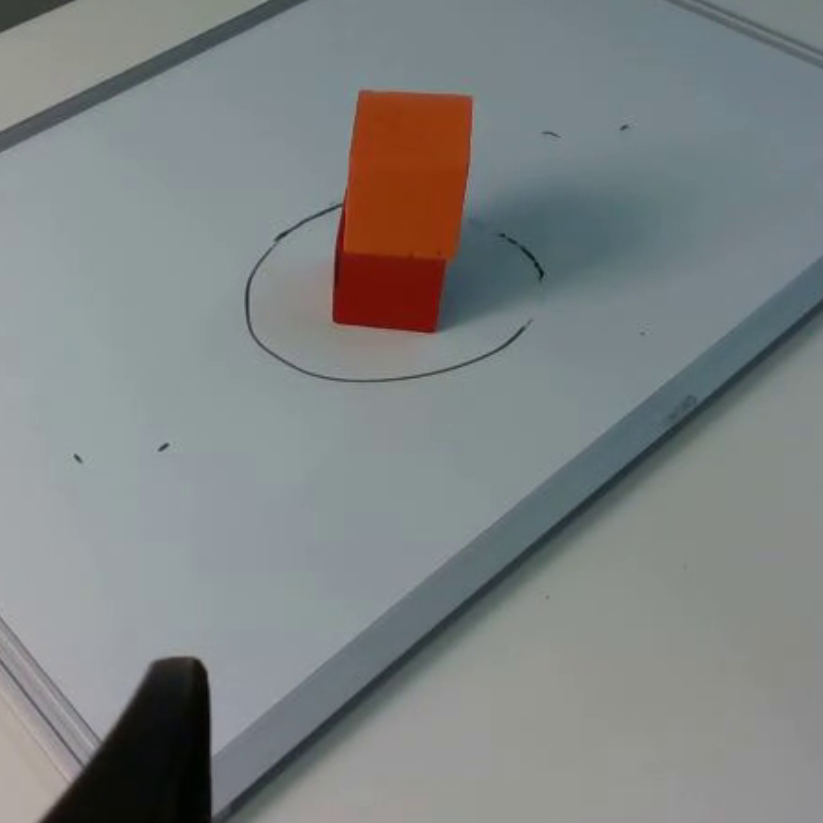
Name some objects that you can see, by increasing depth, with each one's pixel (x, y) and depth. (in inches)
1. orange block: [410, 153]; 18.7 in
2. red block: [372, 291]; 20.5 in

